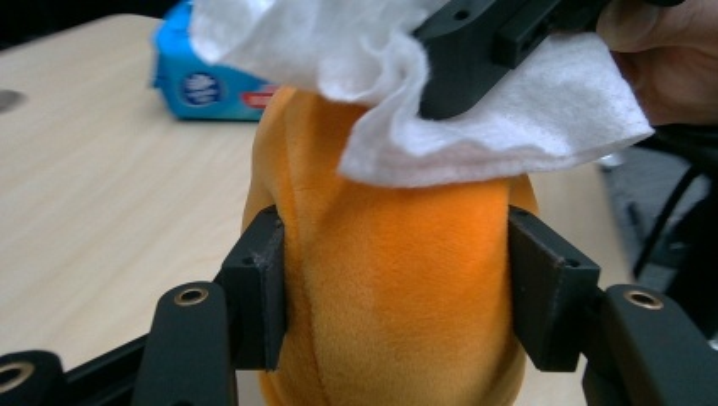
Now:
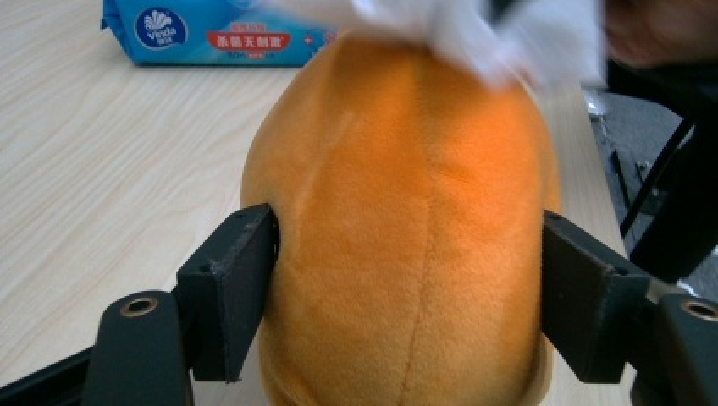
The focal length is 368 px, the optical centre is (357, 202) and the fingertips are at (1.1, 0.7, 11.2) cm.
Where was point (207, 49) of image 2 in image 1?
[241, 107]
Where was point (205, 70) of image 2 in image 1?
[238, 125]
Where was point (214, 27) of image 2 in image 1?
[248, 89]
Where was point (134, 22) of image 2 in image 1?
[178, 84]
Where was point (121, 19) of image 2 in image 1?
[166, 81]
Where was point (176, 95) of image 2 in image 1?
[212, 148]
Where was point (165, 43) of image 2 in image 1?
[204, 101]
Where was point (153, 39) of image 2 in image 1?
[193, 98]
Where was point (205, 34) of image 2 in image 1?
[240, 94]
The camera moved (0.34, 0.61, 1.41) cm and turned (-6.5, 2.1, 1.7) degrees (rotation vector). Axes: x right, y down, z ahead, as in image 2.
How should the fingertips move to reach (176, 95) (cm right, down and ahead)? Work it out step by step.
In image 1: (212, 148)
Lens distortion: small
With the camera's turn undone = (212, 148) rotated by (6.5, -2.1, -1.7) degrees = (190, 108)
Parallax in x = 190 - 176 = 14 px
Pixels from centre = 190 - 357 = -167 px
Depth = (focal length * move right - pixels from centre * move ahead) / parallax = (368 * 0.34 - (-167) * 1.41) / 14 = (125.12 - (-235.47)) / 14 = 360.59 / 14 = 25.8 cm
Right of the camera = (x - centre x) * depth / focal length = (176 - 357) * 25.8 / 368 = -12.7 cm
Down from the camera = (y - centre y) * depth / focal length = (95 - 202) * 25.8 / 368 = -7.5 cm
Offset = (right, down, depth) - fingertips = (-12.7, -7.5, 25.8) - (1.1, 0.7, 11.2) = (-13.8, -8.2, 14.6) cm
Would the fingertips close on that exact spot? no
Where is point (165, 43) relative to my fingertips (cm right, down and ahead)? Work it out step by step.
In image 1: (204, 101)
Lens distortion: small, but the parallax is too slight for a reliable depth
Depth by eye: about 26.9 cm
Right of the camera: about -14.2 cm
Down from the camera: about -11.8 cm
Offset = (right, down, depth) - fingertips = (-14.2, -11.8, 26.9) - (1.1, 0.7, 11.2) = (-15.3, -12.5, 15.7) cm
Would the fingertips close on that exact spot? no
